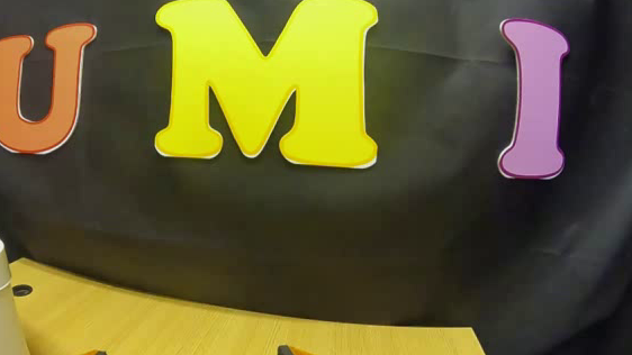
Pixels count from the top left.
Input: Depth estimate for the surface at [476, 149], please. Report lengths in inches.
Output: 20.9 in
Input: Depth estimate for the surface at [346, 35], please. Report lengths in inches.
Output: 20.2 in
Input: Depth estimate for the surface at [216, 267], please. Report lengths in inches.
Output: 23.9 in
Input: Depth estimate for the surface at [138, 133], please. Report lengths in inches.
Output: 21.4 in
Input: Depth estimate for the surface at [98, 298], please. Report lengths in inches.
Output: 22.6 in
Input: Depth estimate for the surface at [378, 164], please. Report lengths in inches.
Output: 21.4 in
